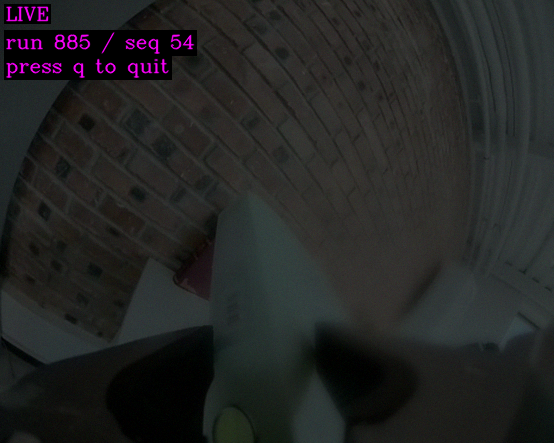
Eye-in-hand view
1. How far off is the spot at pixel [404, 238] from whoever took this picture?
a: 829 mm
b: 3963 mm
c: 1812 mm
a: 829 mm
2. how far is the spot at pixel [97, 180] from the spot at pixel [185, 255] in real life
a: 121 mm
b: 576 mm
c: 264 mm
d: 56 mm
c: 264 mm
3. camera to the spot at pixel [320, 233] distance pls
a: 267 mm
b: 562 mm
b: 562 mm
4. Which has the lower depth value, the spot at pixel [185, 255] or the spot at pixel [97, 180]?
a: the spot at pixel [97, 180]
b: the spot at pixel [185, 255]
a: the spot at pixel [97, 180]
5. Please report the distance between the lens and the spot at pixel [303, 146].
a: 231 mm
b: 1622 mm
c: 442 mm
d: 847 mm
c: 442 mm
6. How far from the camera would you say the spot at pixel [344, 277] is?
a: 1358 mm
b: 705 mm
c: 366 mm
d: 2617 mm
b: 705 mm
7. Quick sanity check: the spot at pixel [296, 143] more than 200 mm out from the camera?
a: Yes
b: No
a: Yes
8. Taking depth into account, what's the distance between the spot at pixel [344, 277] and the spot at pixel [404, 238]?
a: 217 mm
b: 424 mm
b: 424 mm
